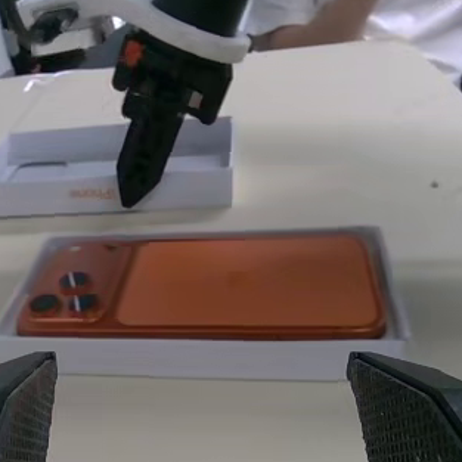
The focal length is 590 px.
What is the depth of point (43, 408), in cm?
9.6
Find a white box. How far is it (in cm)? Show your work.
Position in the image: (194, 356)
Edge pixels: (9, 303), (399, 303)
Apparent size = 399 − 9 = 390 px
Physical size ≈ 17.5 cm
Distance = focal length × physical size / apparent size = 590 × 17.5 / 390 = 26.5 cm
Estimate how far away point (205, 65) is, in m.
0.305
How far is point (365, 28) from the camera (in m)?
0.895
